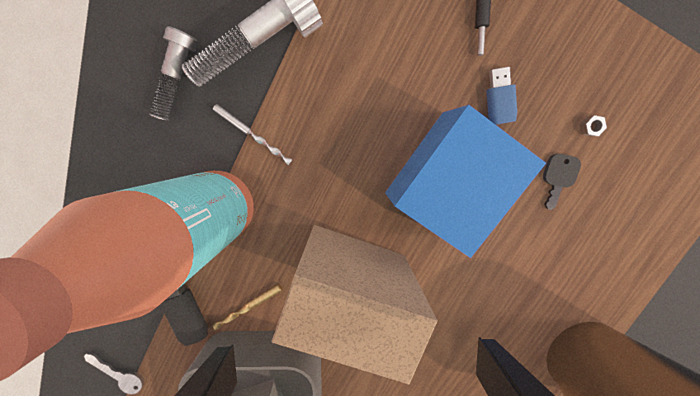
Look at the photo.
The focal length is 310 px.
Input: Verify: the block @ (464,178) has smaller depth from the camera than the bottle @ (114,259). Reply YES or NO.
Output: NO
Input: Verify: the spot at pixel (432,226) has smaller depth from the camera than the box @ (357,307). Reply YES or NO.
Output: NO
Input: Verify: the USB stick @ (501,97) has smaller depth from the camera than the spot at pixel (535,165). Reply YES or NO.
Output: NO
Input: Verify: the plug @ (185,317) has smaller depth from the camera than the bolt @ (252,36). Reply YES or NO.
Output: NO
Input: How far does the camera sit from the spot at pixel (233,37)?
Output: 19 centimeters
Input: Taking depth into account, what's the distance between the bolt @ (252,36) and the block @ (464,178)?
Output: 15 centimeters
